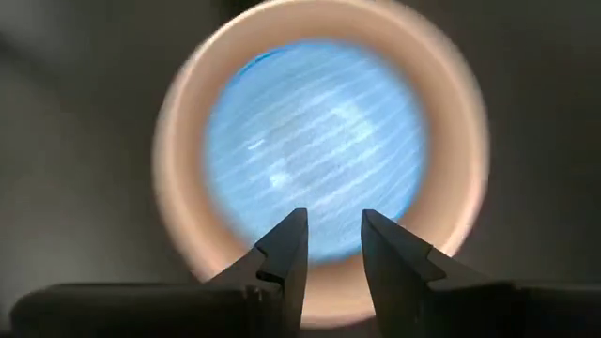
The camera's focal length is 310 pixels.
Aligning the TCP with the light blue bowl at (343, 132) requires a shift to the right.
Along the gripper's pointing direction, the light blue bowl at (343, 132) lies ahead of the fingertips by 5 in.
